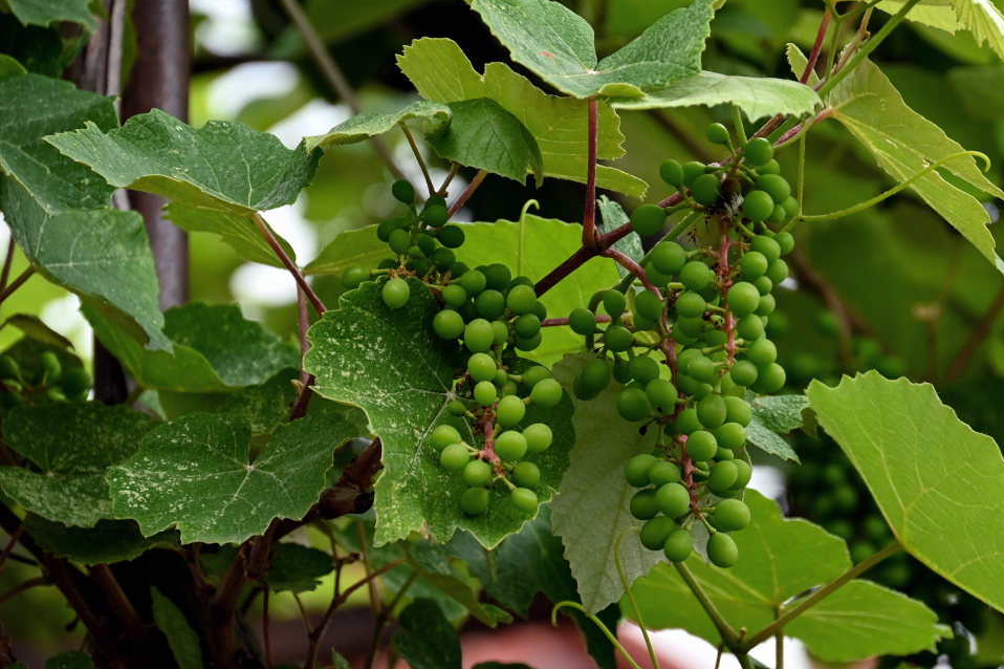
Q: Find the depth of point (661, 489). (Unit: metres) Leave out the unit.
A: 0.531
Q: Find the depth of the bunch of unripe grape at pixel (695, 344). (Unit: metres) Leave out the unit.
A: 0.544
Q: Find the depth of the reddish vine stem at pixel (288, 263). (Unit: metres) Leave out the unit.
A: 0.580
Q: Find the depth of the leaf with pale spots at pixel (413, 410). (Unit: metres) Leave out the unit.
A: 0.533
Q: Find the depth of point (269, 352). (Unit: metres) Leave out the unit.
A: 0.725
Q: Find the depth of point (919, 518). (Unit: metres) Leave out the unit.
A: 0.625
